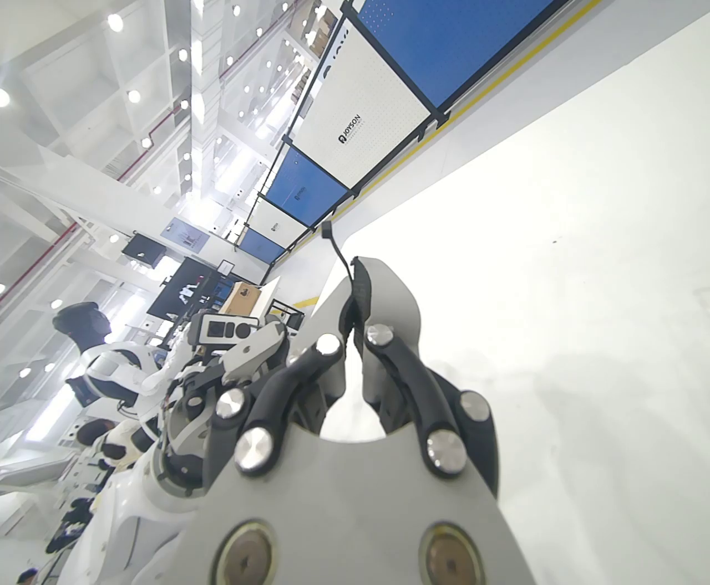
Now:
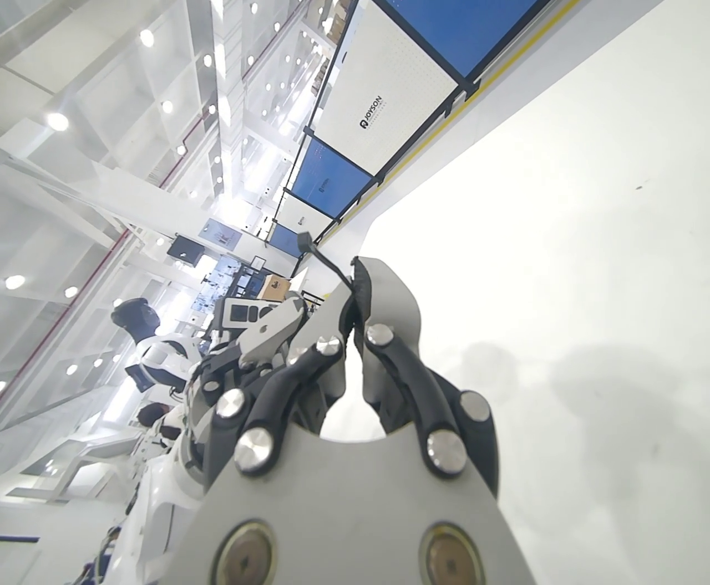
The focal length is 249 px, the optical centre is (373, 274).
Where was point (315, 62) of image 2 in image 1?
[296, 71]
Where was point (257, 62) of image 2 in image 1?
[237, 63]
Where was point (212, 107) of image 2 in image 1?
[184, 102]
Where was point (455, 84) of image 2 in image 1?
[427, 112]
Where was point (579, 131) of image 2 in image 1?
[513, 189]
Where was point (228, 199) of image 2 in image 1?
[196, 198]
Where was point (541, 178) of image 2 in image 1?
[485, 223]
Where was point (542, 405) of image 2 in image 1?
hidden
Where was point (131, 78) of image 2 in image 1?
[95, 64]
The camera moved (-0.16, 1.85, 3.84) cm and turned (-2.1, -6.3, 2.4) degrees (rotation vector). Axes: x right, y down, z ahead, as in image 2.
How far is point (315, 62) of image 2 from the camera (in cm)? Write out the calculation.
In image 1: (296, 71)
Lens distortion: small
With the camera's turn undone = (296, 71) rotated by (2.1, 6.3, -2.4) degrees = (315, 65)
Disparity in y = 65 - 62 = 3 px, too small to triangulate
Depth: about 502.1 cm
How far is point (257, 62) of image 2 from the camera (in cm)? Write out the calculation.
In image 1: (237, 63)
Lens distortion: small
With the camera's turn undone = (237, 63) rotated by (2.1, 6.3, -2.4) degrees = (259, 64)
Disparity in x = 259 - 257 = 2 px, too small to triangulate
Depth: about 459.1 cm
